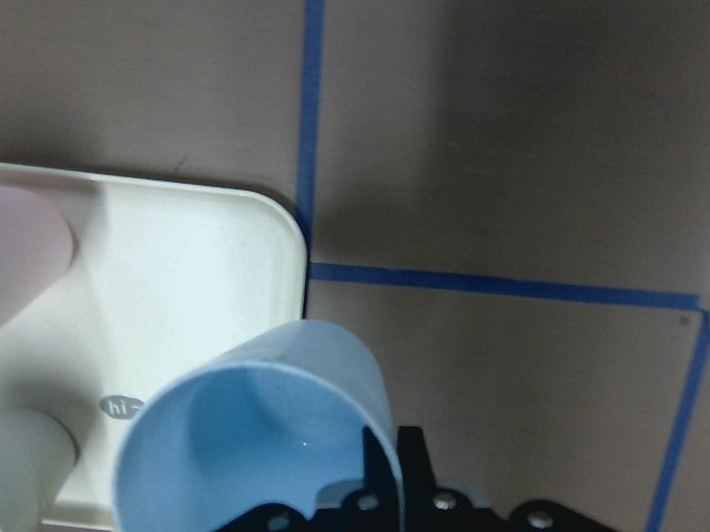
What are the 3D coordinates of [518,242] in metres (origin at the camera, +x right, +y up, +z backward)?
(0.089, 0.013, -0.288)

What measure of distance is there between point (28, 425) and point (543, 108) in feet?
1.11

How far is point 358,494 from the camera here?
114 mm

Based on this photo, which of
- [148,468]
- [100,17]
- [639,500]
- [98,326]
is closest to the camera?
[148,468]

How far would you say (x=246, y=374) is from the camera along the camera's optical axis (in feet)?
0.65

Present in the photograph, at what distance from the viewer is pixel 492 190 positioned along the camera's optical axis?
281 millimetres

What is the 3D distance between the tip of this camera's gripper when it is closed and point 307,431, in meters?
0.06

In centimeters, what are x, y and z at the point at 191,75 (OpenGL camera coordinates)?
(-8.7, 9.8, -26.6)

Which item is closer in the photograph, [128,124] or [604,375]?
[128,124]

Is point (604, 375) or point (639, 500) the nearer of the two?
point (604, 375)

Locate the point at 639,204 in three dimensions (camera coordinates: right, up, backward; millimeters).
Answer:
(154, 34, -283)

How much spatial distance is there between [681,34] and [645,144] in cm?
5.6

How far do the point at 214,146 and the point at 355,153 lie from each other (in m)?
0.07

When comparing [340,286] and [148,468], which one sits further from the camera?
[340,286]

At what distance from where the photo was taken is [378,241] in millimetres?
288

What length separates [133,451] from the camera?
0.462 feet

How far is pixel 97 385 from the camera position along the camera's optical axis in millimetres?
306

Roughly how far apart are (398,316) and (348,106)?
0.12 m

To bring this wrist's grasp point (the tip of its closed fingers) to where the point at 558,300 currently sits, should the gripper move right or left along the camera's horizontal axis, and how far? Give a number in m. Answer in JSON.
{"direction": "right", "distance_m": 0.103}

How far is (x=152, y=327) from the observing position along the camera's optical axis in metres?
0.30

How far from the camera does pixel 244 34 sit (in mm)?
261

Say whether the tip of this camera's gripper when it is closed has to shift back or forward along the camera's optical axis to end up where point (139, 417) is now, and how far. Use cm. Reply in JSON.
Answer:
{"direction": "back", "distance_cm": 2.3}

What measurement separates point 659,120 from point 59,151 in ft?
1.05

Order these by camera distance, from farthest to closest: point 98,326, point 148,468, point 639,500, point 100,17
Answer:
1. point 639,500
2. point 98,326
3. point 100,17
4. point 148,468

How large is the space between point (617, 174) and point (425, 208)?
0.346ft

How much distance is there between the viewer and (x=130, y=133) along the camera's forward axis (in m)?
0.27

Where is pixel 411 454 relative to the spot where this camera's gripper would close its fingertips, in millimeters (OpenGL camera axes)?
(2, 8, 24)
